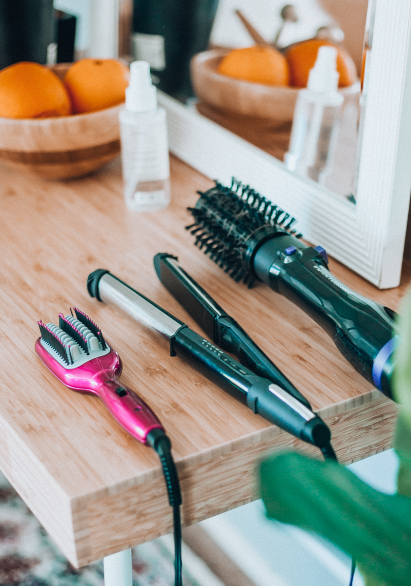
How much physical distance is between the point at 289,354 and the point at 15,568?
80 centimetres

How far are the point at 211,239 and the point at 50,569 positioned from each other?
74 centimetres

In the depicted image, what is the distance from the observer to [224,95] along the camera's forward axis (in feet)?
2.66

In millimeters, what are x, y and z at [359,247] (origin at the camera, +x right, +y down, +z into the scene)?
(144, -42, 651)

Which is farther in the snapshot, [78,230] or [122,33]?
[122,33]

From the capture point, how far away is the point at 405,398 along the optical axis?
219 millimetres

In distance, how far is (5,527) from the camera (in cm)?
122

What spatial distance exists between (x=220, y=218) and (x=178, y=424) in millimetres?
228

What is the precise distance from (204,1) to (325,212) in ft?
1.12

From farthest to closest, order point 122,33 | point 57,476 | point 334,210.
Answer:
point 122,33 > point 334,210 > point 57,476

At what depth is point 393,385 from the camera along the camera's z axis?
0.46 meters

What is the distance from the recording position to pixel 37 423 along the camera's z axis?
1.61 feet

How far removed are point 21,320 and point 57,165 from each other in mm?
271

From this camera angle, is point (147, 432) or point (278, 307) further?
point (278, 307)

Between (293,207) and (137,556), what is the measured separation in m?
0.74

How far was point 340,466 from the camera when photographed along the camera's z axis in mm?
277

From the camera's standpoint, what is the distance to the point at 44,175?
0.83 m

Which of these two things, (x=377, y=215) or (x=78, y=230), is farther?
(x=78, y=230)

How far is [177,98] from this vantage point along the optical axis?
0.90 meters

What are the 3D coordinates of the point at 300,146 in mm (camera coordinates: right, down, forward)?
(100, -154, 735)

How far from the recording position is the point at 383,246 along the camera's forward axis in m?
0.62

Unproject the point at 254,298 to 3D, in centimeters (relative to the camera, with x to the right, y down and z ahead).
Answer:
(4, 0, 64)

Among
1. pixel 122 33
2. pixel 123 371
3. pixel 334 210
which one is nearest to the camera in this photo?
pixel 123 371
